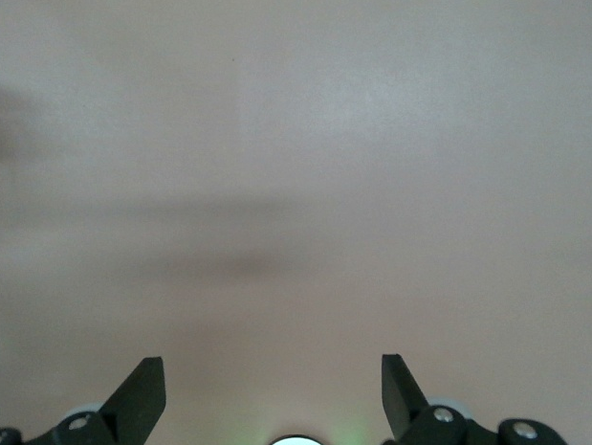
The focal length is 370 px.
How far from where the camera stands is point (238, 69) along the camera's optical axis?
0.567 m

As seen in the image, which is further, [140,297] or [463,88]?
[140,297]

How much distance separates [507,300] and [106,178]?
709 millimetres

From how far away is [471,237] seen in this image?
0.611m

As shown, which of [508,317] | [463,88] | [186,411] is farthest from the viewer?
[186,411]

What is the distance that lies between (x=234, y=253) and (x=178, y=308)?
14.7 centimetres

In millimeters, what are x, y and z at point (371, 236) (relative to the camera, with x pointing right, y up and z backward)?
(126, -24, -617)

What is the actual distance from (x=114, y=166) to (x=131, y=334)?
29.9 cm

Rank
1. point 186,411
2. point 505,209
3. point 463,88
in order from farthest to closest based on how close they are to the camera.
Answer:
point 186,411, point 505,209, point 463,88

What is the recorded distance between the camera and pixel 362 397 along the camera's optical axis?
681 millimetres

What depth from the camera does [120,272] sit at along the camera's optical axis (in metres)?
0.642

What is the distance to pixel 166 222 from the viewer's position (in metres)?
0.622

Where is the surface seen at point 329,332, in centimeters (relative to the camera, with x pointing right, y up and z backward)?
(5.9, -19.5, -65.5)

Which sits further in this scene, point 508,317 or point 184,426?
point 184,426

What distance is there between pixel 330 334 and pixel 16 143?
2.017 ft

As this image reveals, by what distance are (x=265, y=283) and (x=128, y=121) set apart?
0.346 m

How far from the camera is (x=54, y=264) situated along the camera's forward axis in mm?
642

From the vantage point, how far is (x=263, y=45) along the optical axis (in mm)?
560

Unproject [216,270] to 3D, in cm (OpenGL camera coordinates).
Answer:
(-13.7, -8.2, -63.7)

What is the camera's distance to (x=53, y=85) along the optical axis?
580mm

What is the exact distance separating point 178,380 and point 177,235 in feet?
0.910

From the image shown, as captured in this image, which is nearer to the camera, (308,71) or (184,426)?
(308,71)

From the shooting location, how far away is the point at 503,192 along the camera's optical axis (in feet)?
1.948
